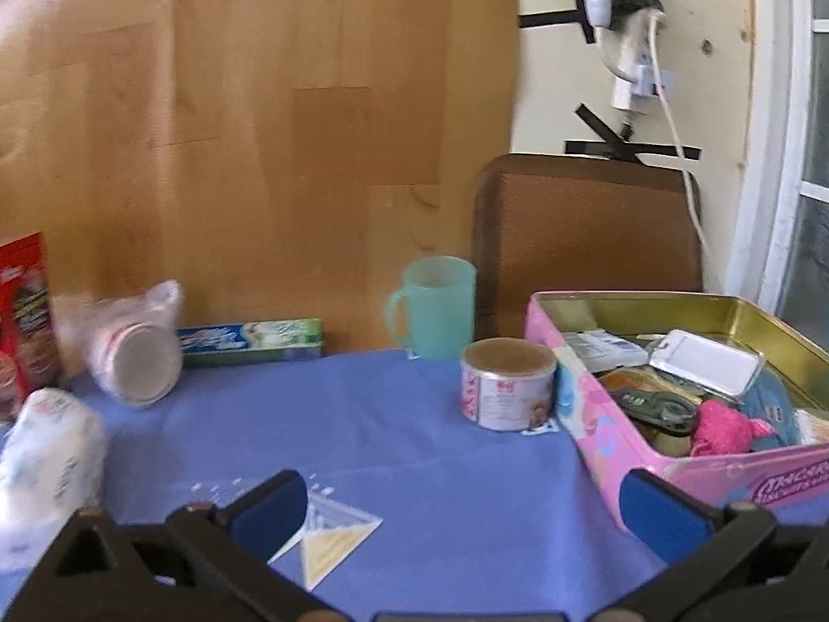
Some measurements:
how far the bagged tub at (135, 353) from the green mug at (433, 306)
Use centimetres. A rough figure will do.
31 centimetres

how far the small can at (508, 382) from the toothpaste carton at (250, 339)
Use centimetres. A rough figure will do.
29 centimetres

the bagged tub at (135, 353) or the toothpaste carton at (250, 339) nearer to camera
the bagged tub

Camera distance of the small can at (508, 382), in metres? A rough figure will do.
0.39 metres

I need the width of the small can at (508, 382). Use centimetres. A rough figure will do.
8 centimetres

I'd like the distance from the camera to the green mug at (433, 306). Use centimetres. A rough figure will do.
51 centimetres

